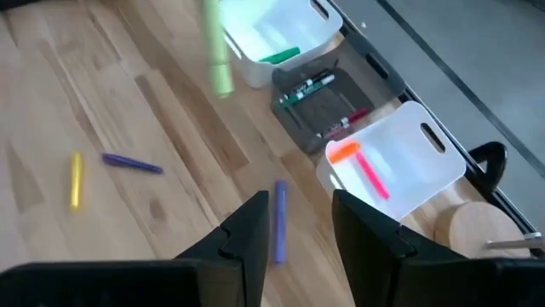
Q1. ok so the spot at pixel x=479, y=91 and the purple marker near x=278, y=221, which one is further away from the camera in this shot
A1. The spot at pixel x=479, y=91.

Q2. Estimate the real-world distance between the spot at pixel x=324, y=251 and the purple marker near x=278, y=221.
A2. 8.2 cm.

Q3. So which is further, the spot at pixel x=345, y=94 or the spot at pixel x=25, y=139?
A3. The spot at pixel x=345, y=94.

Q4. Give me the range from the camera to the spot at pixel x=113, y=67.
A4. 46.6 cm.

Q5. What distance separates the spot at pixel x=113, y=67 from the spot at pixel x=345, y=94?
A5. 41.3 cm.

